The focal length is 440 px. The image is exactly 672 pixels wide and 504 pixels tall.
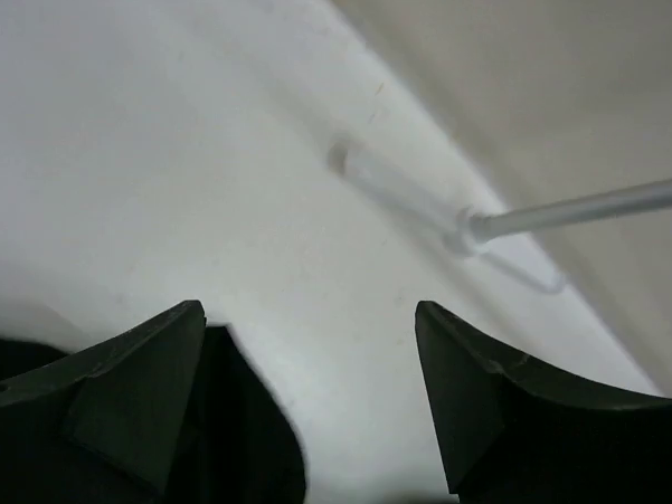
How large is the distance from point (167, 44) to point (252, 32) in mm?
82

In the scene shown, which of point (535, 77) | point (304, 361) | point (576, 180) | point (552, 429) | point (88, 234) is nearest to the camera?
point (552, 429)

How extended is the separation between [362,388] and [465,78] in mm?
352

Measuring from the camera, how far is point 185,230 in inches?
13.20

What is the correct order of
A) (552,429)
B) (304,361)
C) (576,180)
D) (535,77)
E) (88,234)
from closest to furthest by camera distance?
1. (552,429)
2. (88,234)
3. (304,361)
4. (535,77)
5. (576,180)

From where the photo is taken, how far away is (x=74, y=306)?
28.5cm

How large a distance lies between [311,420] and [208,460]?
94mm

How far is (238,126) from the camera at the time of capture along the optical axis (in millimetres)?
376

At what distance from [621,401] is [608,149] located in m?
0.506

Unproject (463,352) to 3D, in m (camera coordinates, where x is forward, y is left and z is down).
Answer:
(0.101, -0.030, 0.023)

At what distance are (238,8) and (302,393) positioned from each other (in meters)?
0.347

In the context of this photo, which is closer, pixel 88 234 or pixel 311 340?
pixel 88 234

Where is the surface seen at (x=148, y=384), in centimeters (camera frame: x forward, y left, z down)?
(10.1, 4.4, 3.1)

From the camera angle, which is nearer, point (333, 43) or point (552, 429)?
point (552, 429)

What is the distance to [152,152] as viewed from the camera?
0.332 metres

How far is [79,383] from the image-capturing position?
0.249 feet

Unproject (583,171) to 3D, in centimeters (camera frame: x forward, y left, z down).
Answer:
(51.6, -29.1, -9.5)

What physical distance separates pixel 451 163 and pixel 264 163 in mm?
246

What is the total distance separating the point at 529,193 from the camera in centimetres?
58.2

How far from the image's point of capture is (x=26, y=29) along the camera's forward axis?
30.0cm

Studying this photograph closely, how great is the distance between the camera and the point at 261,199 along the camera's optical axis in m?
0.376

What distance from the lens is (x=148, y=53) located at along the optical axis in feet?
1.128

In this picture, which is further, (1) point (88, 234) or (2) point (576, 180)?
(2) point (576, 180)
